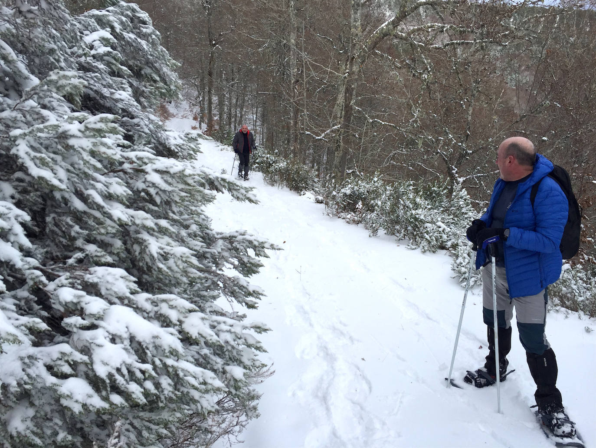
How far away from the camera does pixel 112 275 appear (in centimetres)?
159

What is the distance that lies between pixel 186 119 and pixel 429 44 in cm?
2668

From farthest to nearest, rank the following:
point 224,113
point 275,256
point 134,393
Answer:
point 224,113
point 275,256
point 134,393

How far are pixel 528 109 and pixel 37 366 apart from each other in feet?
43.9

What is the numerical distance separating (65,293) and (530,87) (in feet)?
51.4

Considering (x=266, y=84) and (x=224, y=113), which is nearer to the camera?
(x=266, y=84)

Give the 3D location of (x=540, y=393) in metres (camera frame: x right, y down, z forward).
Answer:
(1.94, 1.36, 2.64)

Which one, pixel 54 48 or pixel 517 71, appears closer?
pixel 54 48

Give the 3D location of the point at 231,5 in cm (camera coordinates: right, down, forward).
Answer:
(-326, -1076, 1630)

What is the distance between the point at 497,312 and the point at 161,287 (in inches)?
112

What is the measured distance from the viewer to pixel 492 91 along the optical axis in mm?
10445

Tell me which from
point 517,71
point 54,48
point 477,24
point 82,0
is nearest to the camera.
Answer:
point 54,48

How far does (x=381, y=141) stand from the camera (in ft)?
47.1

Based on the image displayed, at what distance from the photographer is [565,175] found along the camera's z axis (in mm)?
2590

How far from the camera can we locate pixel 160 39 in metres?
3.64

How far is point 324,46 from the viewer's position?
14453 millimetres

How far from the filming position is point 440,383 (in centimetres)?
312

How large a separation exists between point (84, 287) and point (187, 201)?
688 mm

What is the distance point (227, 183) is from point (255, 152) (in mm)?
14036

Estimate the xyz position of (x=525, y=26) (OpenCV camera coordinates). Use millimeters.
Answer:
(5970, -5169, 8656)

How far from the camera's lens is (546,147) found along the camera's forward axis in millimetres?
10945

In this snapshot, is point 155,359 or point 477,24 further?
point 477,24

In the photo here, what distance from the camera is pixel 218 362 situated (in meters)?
1.81
